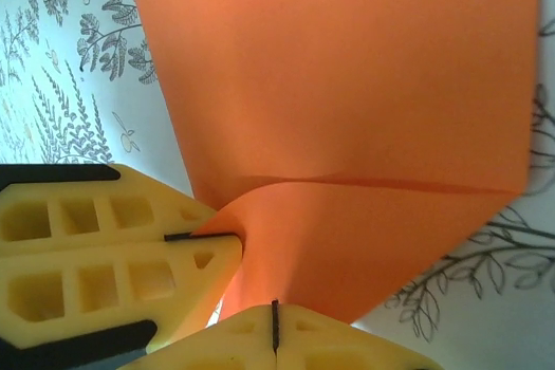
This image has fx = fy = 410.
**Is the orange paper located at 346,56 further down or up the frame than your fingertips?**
up

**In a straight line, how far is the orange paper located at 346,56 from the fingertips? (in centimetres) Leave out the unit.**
6

